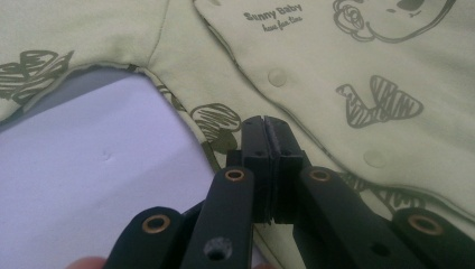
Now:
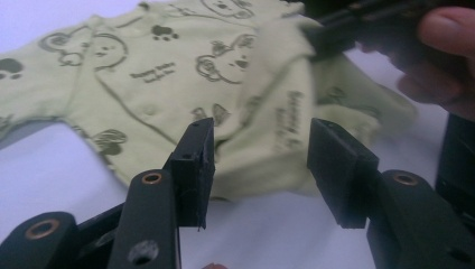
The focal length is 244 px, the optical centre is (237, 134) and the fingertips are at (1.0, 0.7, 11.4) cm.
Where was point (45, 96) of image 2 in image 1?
[120, 29]
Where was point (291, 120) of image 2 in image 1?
out of view
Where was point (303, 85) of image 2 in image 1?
out of view
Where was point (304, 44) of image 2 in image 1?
out of view
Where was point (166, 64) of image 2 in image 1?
[290, 6]
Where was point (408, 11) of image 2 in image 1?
out of view
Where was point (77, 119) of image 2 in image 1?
[166, 75]
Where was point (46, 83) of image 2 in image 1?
[122, 8]
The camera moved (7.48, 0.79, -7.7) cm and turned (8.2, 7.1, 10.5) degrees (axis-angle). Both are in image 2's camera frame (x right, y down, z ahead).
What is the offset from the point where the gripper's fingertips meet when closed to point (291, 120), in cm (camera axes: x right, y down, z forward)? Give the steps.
Same point in image 1: out of view, so can't triangulate
Depth by eye ≈ 12.0 cm
Right of the camera = (x - centre x) · depth / focal length = (291 - 237) · 12.0 / 244 = 2.7 cm
Down from the camera = (y - centre y) · depth / focal length = (120 - 134) · 12.0 / 244 = -0.7 cm
From the fingertips = (right, down, depth) - fingertips = (2.7, -0.7, 12.0) - (1.0, 0.7, 11.4) = (1.7, -1.4, 0.6) cm
Between the fingers? maybe
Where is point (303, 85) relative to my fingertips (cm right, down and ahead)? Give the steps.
Same point in image 1: out of view, so can't triangulate
Depth by eye ≈ 12.9 cm
Right of the camera = (x - centre x) · depth / focal length = (303 - 237) · 12.9 / 244 = 3.5 cm
Down from the camera = (y - centre y) · depth / focal length = (85 - 134) · 12.9 / 244 = -2.6 cm
From the fingertips = (right, down, depth) - fingertips = (3.5, -2.6, 12.9) - (1.0, 0.7, 11.4) = (2.5, -3.3, 1.5) cm
Between the fingers? no
